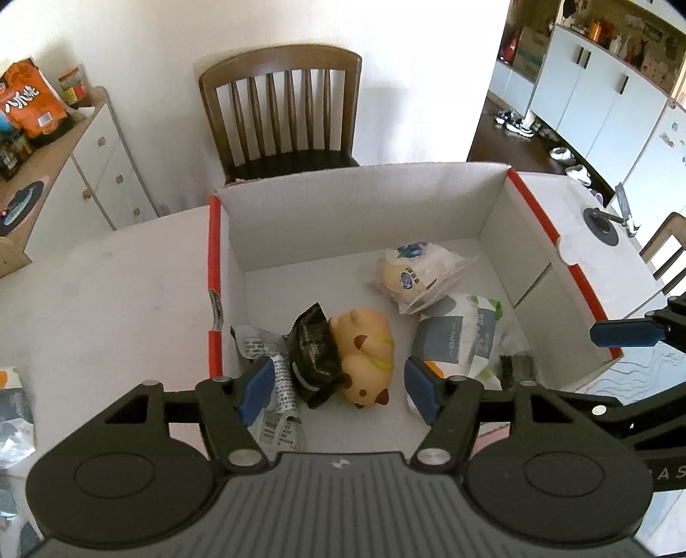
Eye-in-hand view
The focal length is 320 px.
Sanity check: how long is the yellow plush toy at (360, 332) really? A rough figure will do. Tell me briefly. That's around 0.07 meters.
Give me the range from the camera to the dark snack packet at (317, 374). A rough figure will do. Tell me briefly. 0.22 meters, roughly.
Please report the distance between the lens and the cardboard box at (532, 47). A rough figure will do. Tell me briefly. About 1.55 meters.
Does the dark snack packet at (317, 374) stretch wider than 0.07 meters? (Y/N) N
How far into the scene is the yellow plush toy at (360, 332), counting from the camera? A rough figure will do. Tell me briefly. The depth is 0.24 meters.
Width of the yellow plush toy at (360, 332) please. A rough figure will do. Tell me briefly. Maybe 0.04 meters.
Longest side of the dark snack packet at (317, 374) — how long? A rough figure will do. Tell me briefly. It's about 0.07 meters long.
